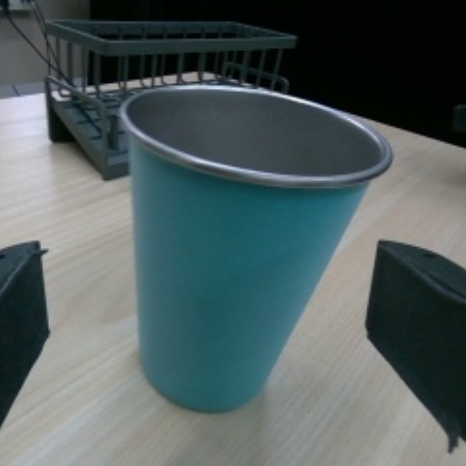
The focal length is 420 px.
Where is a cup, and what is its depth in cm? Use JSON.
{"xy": [243, 249], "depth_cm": 11.7}
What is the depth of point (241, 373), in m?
0.158
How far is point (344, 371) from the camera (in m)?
0.198
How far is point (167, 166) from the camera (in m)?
0.113
